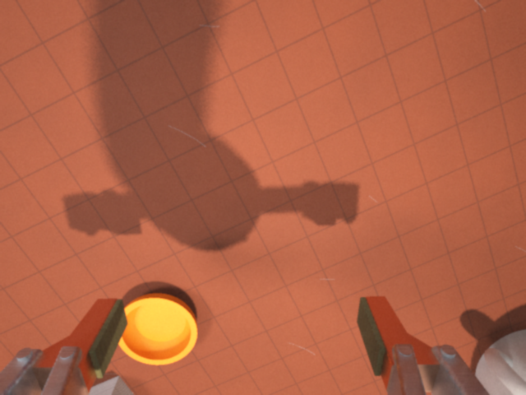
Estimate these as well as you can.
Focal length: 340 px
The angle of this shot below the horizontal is 71 degrees.
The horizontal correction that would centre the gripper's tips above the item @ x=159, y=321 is 8 cm.
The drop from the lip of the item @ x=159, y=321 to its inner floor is 1 cm.
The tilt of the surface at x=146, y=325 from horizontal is 0 degrees.
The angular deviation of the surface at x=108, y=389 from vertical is 0 degrees.
